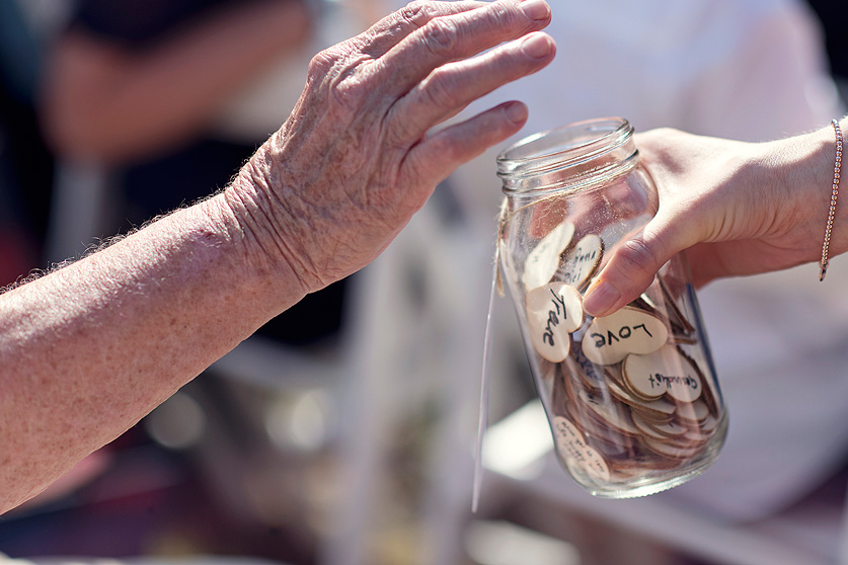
What's the grasp width for the glass jar at <621, 355> in m? Leave out the unit.

0.08

Which of these is bigger in the real scene: the gold chain bracelet or the glass jar at <621, 355>?

glass jar

distance camera the glass jar at <621, 355>
In m, please. Leave out the unit.

0.59

